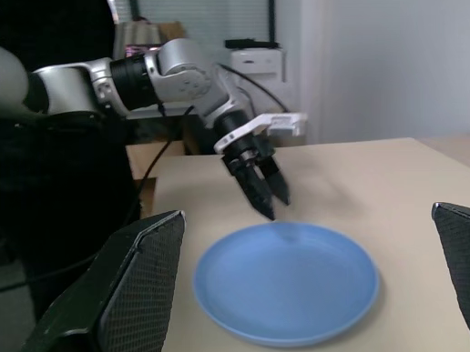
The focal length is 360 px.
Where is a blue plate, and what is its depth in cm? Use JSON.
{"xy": [280, 284], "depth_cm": 37.0}
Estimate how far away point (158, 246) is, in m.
0.077
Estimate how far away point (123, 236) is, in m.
0.074
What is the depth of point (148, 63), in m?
0.391
